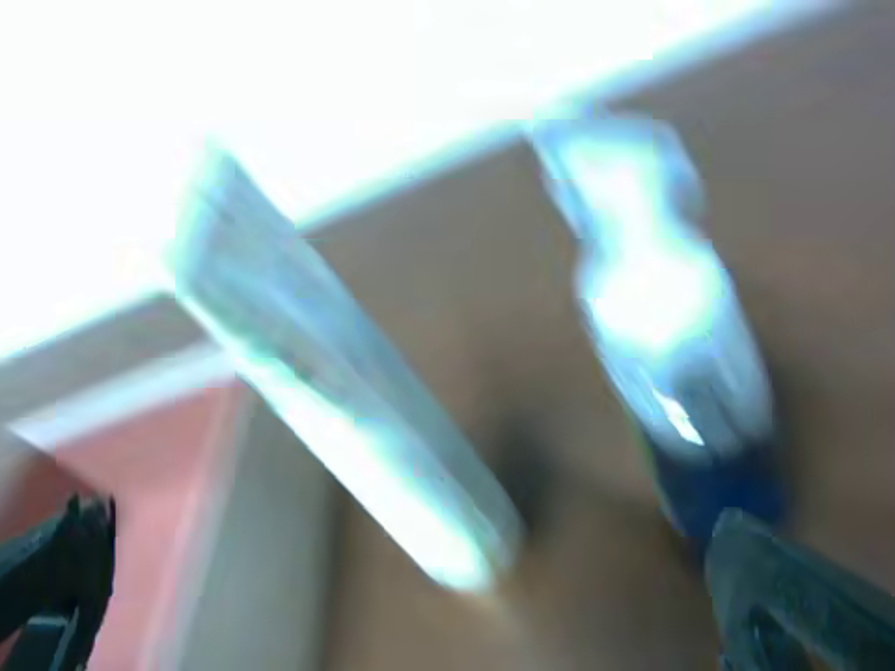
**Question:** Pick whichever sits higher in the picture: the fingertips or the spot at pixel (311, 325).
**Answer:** In the picture, the spot at pixel (311, 325) appears higher than the fingertips.

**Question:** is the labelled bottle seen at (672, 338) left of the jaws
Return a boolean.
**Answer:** False

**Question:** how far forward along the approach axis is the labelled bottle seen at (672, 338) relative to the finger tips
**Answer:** Close to 83 millimeters.

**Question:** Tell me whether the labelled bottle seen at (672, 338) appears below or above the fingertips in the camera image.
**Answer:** The labelled bottle seen at (672, 338) appears above the fingertips in the camera image.

